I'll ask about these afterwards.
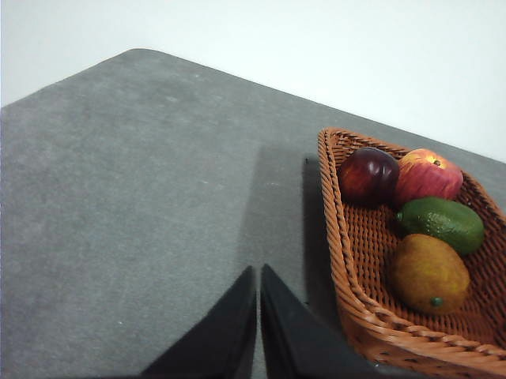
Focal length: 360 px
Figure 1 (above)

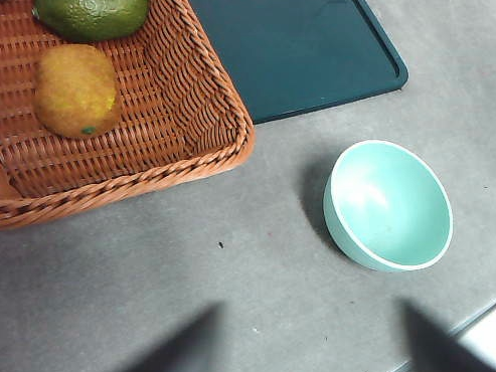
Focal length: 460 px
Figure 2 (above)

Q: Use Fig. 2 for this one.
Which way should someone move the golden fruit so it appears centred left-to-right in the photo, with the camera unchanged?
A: right
